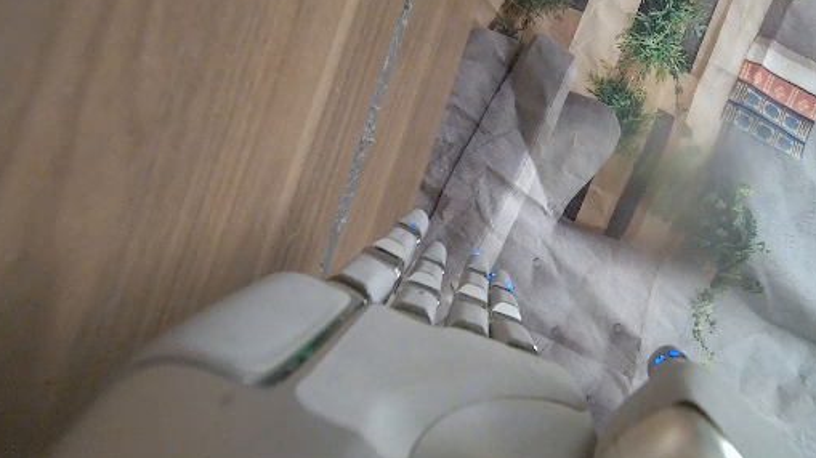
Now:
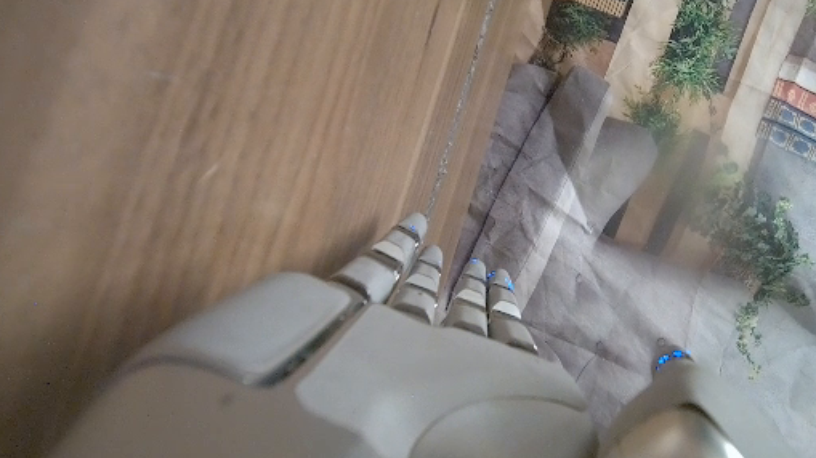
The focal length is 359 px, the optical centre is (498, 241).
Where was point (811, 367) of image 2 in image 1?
[762, 353]
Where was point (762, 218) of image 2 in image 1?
[722, 204]
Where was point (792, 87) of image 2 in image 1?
[759, 69]
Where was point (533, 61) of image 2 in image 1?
[493, 27]
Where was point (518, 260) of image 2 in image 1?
[473, 241]
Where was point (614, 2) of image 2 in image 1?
out of view
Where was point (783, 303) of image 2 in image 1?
[738, 290]
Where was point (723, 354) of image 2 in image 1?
[679, 340]
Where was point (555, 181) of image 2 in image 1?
[515, 159]
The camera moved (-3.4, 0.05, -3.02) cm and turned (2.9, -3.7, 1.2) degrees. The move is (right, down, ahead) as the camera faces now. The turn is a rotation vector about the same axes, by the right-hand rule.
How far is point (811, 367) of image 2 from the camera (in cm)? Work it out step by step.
Same point in image 1: (762, 353)
Lens distortion: small, but non-square pixels can throw off triangulation
Depth ≈ 56.4 cm
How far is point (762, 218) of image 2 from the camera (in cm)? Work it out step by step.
Same point in image 1: (722, 204)
Lens distortion: small
Corrected for the turn = (722, 204) rotated by (-2.9, 3.7, -1.2) degrees = (754, 216)
Shift in x = 754 - 762 = -8 px, too small to triangulate
Depth ≈ 53.8 cm
